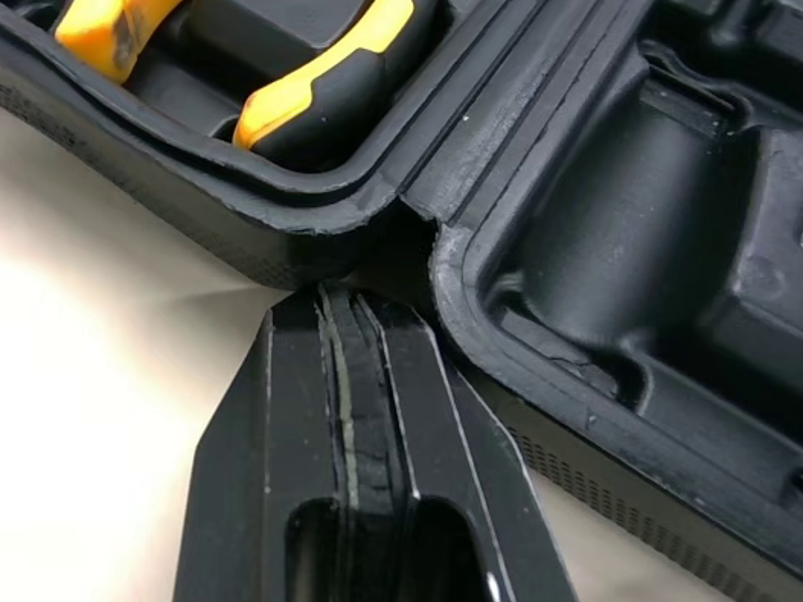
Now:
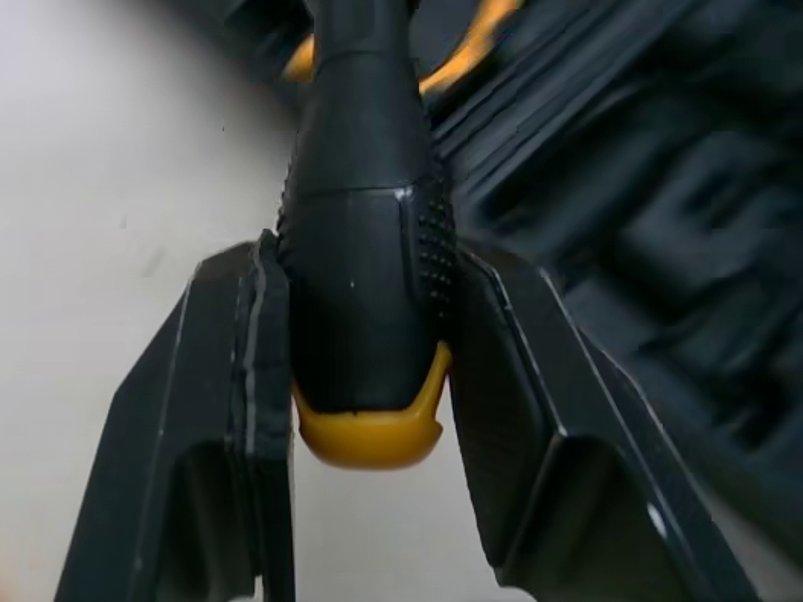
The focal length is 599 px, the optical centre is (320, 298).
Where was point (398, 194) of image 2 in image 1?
moved
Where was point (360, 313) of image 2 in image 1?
moved
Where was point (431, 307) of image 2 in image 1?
moved
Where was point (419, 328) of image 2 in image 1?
moved
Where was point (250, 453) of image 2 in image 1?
on the gripper
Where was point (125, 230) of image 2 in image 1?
out of view
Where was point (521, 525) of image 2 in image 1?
on the gripper
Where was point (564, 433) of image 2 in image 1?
on the gripper
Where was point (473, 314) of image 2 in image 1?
on the gripper
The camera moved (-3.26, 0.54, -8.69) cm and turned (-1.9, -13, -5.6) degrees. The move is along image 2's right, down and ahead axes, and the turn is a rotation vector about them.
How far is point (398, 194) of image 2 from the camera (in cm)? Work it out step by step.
Same point in image 1: it moved, so can't triangulate
Estimated depth ≈ 8.2 cm
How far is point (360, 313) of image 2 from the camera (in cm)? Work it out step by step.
Same point in image 1: it moved, so can't triangulate
Estimated depth ≈ 7.8 cm
